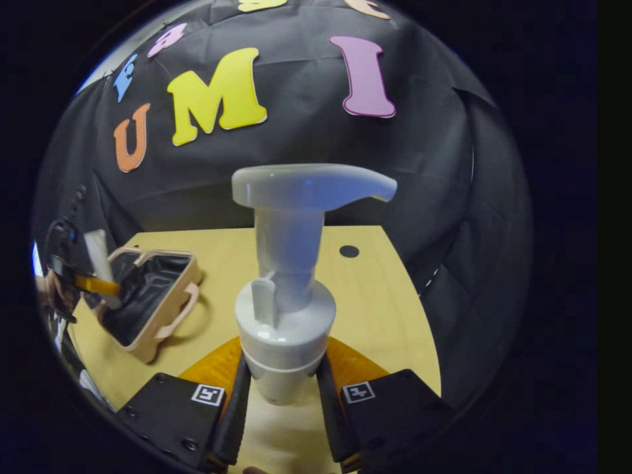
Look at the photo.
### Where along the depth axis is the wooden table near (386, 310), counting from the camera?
43.2 cm.

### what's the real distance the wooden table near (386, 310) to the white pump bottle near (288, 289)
42.1 cm.

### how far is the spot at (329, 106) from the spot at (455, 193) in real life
57.2 cm.

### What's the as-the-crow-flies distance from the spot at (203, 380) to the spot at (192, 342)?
39.1 cm.

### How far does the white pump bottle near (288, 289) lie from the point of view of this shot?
7.9 cm.

